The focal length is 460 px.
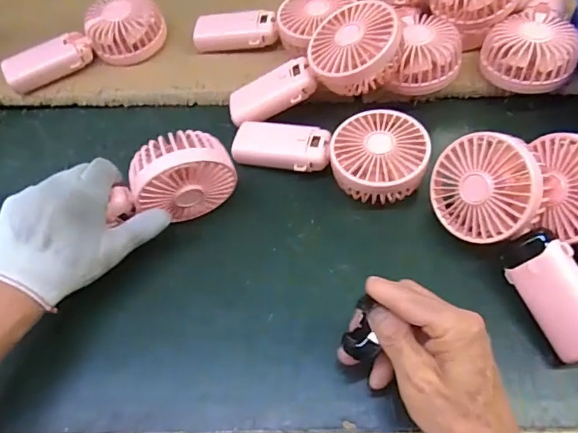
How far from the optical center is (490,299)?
1.226 feet

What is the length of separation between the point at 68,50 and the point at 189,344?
0.354m

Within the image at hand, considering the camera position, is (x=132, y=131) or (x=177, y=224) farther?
(x=132, y=131)

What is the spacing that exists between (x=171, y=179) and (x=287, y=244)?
0.382 ft

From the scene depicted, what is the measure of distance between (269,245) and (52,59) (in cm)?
32.5

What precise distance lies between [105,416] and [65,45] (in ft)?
1.275

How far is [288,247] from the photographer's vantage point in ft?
1.355

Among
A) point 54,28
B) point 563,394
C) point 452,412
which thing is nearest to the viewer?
point 452,412

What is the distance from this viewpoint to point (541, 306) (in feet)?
1.129

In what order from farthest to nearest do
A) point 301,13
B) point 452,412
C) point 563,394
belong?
1. point 301,13
2. point 563,394
3. point 452,412

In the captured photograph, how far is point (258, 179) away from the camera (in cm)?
45.1

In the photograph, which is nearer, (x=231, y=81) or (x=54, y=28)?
(x=231, y=81)

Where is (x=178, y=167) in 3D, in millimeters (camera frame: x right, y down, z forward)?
(-89, -40, 370)

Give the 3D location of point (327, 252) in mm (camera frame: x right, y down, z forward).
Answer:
(34, 32, 410)

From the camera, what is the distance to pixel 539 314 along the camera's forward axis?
0.347 m

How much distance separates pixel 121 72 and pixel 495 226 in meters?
0.425

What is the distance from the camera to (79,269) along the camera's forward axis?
36.2 centimetres

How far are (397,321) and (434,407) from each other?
5.3 cm

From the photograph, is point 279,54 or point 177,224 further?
point 279,54

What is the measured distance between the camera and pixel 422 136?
0.416 meters

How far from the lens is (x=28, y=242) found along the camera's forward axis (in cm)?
34.7

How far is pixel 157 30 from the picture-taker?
51.9 cm

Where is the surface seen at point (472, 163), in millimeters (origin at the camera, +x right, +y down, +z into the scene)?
(149, -43, 374)
